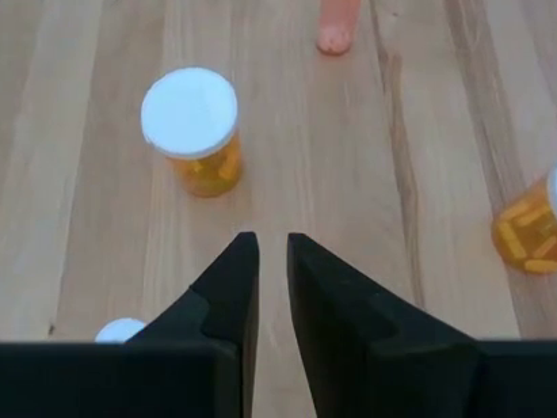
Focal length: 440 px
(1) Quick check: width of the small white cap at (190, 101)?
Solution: about 4.3 cm
